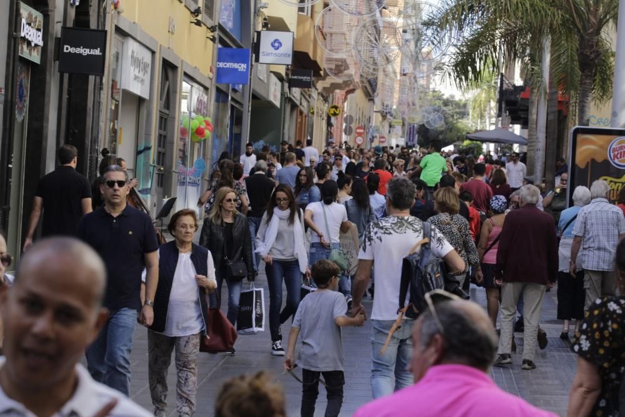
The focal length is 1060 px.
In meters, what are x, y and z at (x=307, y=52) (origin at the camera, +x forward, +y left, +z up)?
(38.84, 0.17, 5.73)

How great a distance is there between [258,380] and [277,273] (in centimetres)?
813

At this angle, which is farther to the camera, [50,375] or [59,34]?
[59,34]

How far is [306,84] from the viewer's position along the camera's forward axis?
38500 millimetres

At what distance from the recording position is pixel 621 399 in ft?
14.9

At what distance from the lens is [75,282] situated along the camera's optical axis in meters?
2.11

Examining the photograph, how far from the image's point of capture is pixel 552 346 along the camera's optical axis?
12.0 metres

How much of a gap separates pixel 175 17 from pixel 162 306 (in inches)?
618

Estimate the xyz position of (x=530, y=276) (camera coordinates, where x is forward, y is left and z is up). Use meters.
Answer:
(10.40, -2.14, -0.66)

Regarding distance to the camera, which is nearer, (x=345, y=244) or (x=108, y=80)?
(x=345, y=244)

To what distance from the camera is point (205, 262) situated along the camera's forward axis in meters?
7.66

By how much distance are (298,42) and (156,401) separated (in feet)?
105

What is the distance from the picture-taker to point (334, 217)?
12.5m

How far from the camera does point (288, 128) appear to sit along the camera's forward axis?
1719 inches

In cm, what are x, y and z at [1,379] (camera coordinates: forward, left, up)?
(215, 63, -35)

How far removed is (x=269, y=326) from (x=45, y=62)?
5011 mm

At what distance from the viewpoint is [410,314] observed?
280 inches

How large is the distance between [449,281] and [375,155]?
30.6 m

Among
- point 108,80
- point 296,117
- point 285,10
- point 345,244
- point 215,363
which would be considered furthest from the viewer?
point 296,117

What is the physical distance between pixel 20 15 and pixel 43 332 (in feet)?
38.8

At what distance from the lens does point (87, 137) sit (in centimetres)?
1594

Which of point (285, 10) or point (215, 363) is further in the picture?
point (285, 10)

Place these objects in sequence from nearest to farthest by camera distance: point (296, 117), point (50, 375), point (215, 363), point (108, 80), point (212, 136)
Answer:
1. point (50, 375)
2. point (215, 363)
3. point (108, 80)
4. point (212, 136)
5. point (296, 117)
